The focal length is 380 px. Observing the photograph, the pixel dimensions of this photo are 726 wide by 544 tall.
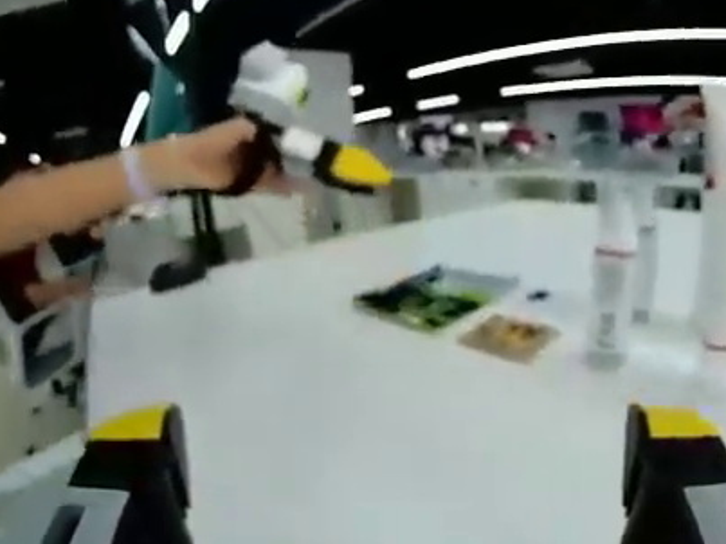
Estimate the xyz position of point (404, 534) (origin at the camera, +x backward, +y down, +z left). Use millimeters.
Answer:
(-136, 113, -14)

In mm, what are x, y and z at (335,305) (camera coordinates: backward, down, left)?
(-413, 36, 29)

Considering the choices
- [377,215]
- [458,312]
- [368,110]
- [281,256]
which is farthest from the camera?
[368,110]

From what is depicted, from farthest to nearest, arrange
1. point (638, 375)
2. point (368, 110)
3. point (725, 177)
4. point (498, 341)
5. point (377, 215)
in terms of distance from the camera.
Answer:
point (368, 110)
point (377, 215)
point (498, 341)
point (638, 375)
point (725, 177)

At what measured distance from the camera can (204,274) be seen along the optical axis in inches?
22.80

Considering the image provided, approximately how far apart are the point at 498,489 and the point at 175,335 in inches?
13.06

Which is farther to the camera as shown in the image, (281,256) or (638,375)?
(281,256)

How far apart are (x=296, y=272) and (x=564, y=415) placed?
0.428 m

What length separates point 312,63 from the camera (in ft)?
13.306

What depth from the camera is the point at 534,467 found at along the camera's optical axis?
15.9cm

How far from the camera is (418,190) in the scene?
3.121m

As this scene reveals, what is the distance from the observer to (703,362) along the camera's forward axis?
0.526ft

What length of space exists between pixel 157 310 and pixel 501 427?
42.0 centimetres

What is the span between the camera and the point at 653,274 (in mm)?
262

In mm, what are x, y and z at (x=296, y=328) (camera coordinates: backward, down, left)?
(-362, 55, 64)

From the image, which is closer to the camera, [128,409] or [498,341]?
[128,409]

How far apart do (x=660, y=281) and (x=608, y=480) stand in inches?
12.62

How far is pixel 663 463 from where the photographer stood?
59 millimetres

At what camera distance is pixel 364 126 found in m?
4.852

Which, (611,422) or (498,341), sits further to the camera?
(498,341)

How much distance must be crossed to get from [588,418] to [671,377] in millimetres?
79

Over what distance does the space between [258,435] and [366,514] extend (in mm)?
90

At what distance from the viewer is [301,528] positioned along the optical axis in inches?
5.61
